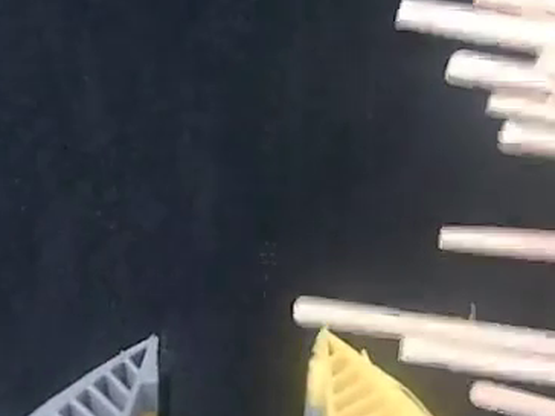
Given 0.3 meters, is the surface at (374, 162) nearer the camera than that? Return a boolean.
true

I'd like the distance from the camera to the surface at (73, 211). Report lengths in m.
0.170 meters

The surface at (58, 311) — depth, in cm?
16.5 centimeters

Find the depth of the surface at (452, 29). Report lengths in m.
0.180 meters

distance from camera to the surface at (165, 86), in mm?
177 millimeters

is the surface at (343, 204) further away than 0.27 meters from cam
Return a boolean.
false

